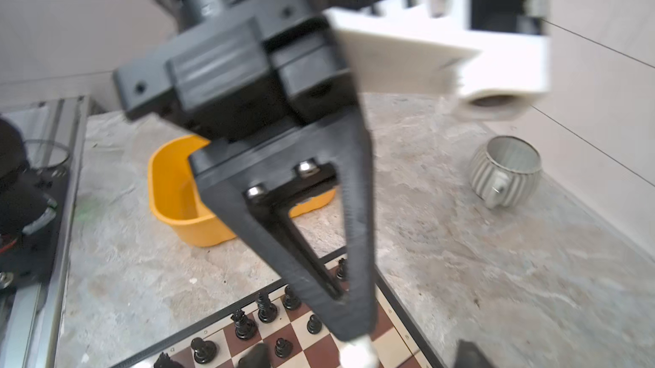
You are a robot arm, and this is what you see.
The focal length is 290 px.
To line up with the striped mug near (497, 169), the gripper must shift right.
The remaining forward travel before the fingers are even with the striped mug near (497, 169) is 12.6 inches.
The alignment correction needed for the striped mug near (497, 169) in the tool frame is 7.8 inches to the right and 2.5 inches down.
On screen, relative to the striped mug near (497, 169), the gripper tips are lower.
